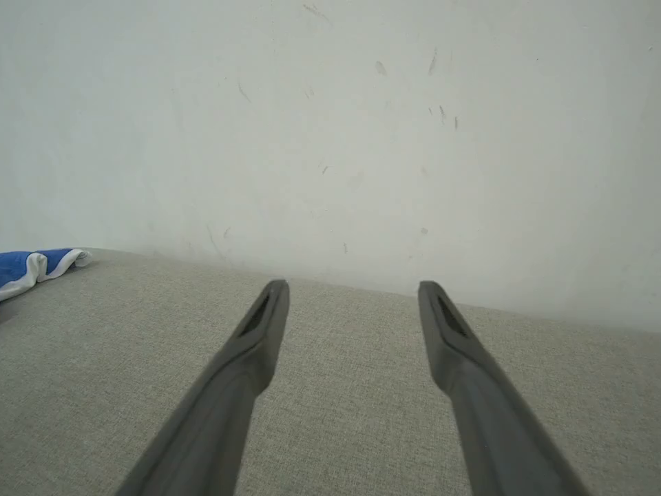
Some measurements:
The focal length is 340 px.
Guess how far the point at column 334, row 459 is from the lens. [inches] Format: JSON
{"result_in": 9.4}
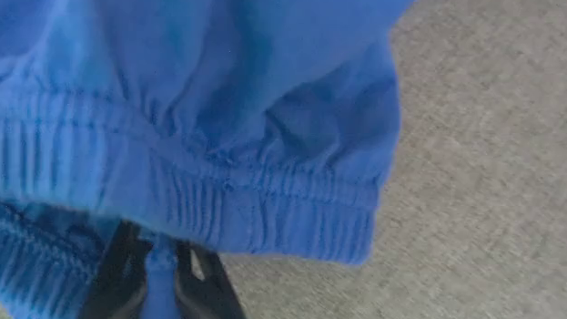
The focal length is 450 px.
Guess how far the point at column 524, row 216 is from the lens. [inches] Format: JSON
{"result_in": 5.9}
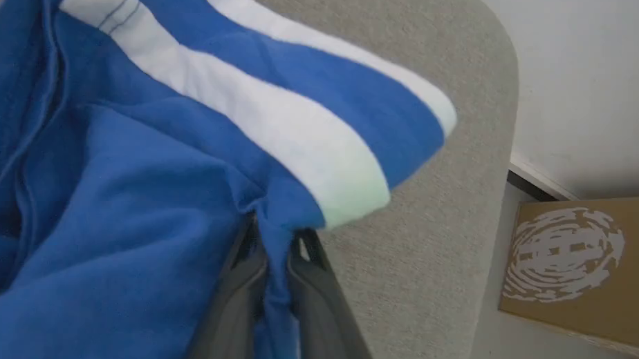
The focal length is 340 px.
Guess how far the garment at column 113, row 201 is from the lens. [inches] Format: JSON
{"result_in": 4.2}
